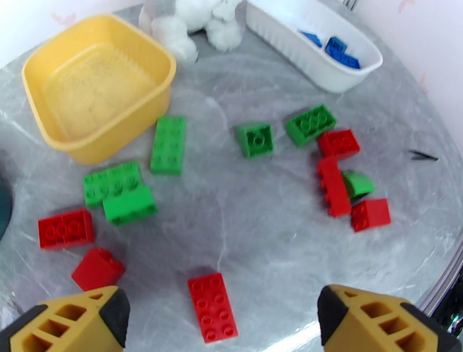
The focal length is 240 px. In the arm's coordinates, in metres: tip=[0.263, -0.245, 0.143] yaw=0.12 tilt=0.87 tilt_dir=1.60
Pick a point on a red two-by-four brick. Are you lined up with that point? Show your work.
Red two-by-four brick: at (213, 306)
Going straight down, the gripper lands at: (212, 287)
Error right in the image ~ 0.001 m
Error up in the image ~ -0.017 m
Image right, in the arm's axes = (cos(yaw), sin(yaw)) = (cos(0.12), sin(0.12)) = (0.993, 0.120)
Image up, in the arm's axes = (-sin(yaw), cos(yaw)) = (-0.120, 0.993)
Move = error right * image right + error up * image up = 0.001 * (0.993, 0.120) + (-0.017) * (-0.120, 0.993) = (0.003, -0.017) m
Target = tip + move = (0.263, -0.245) + (0.003, -0.017) = (0.266, -0.262) m
Length of the move = sqrt(0.003**2 + (-0.017)**2) = 0.017 m
Lined up (within 0.02 m)? 0.017 < 0.02, so yes
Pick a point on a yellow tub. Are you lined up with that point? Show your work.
Yellow tub: at (116, 139)
Going straight down, the gripper lands at: (212, 287)
Error right in the image ~ -0.102 m
Error up in the image ~ 0.135 m
Image right, in the arm's axes = (cos(yaw), sin(yaw)) = (cos(0.12), sin(0.12)) = (0.993, 0.120)
Image up, in the arm's axes = (-sin(yaw), cos(yaw)) = (-0.120, 0.993)
Move = error right * image right + error up * image up = -0.102 * (0.993, 0.120) + 0.135 * (-0.120, 0.993) = (-0.117, 0.122) m
Target = tip + move = (0.263, -0.245) + (-0.117, 0.122) = (0.146, -0.123) m
Length of the move = sqrt((-0.117)**2 + 0.122**2) = 0.169 m
Lined up (within 0.02 m)? 0.169 >= 0.02, so no
